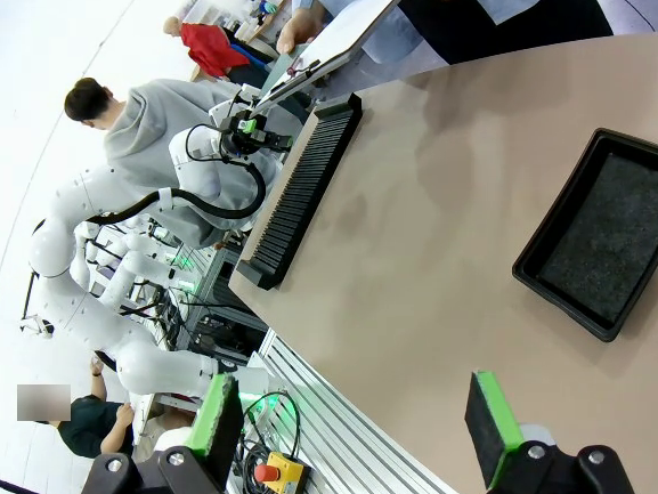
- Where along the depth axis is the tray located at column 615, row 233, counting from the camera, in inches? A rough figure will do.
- The tray located at column 615, row 233 is at a depth of 13in.
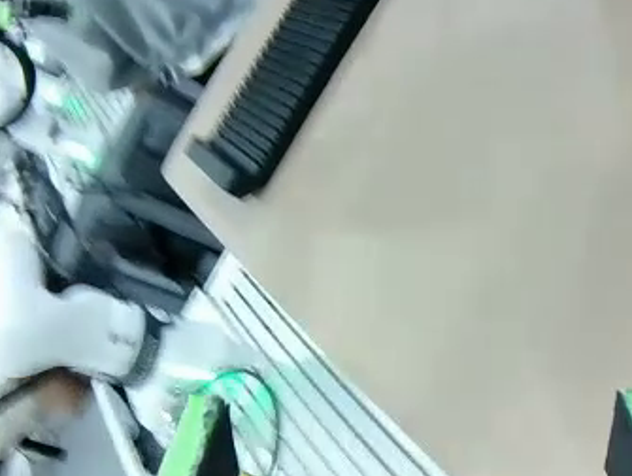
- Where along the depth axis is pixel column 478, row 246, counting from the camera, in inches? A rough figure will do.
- Pixel column 478, row 246 is at a depth of 22in.
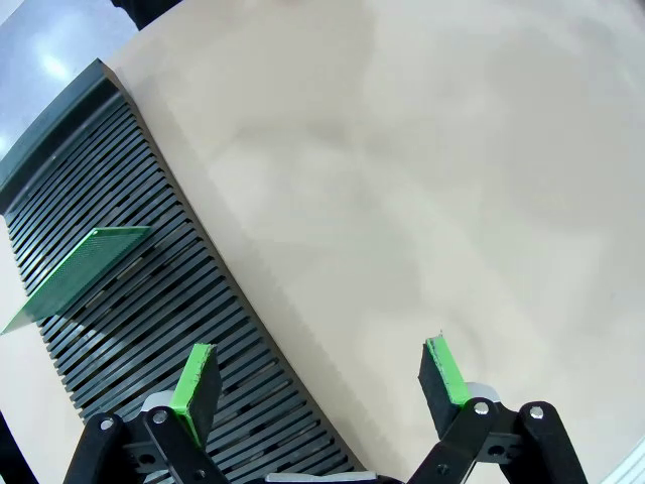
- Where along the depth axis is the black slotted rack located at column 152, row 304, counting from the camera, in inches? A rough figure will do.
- The black slotted rack located at column 152, row 304 is at a depth of 9in.
